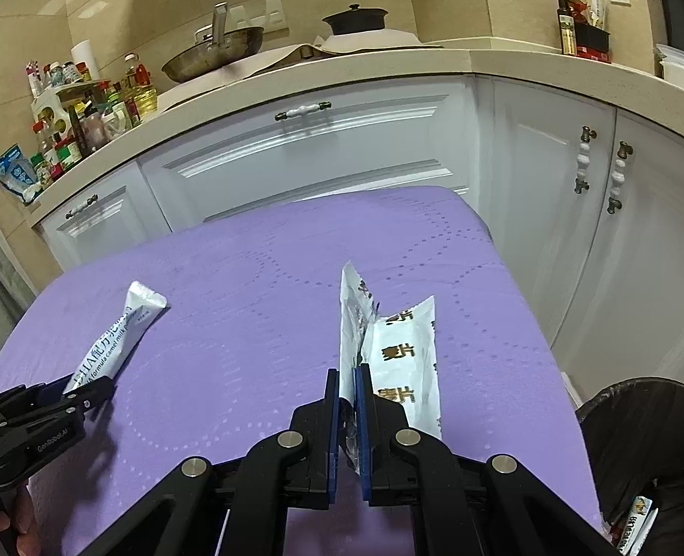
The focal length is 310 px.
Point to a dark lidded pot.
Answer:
(355, 16)

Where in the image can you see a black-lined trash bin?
[655,447]

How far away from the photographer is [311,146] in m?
0.65

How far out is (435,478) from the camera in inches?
2.23

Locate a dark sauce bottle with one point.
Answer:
(566, 25)

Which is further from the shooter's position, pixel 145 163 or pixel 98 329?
pixel 145 163

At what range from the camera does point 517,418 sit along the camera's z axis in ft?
0.42

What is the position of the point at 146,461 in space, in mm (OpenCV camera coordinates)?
(-126, 113, 142)

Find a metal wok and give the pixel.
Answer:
(214, 57)

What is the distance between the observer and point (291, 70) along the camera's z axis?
52.7cm

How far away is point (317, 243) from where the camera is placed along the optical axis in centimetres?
28.3

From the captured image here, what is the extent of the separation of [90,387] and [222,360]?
0.11 m

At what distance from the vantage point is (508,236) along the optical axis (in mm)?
710

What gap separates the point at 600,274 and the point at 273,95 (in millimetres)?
718

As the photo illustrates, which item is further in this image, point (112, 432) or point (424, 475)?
point (112, 432)

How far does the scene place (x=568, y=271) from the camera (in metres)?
0.51

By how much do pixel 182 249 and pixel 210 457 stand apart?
10.96 inches

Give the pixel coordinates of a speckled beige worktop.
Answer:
(519, 57)

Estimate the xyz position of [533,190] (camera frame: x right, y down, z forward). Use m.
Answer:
(0.403, -0.195, 0.553)

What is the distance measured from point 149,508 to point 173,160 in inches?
28.68

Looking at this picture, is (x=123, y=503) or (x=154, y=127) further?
(x=154, y=127)

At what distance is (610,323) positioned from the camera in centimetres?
40.0
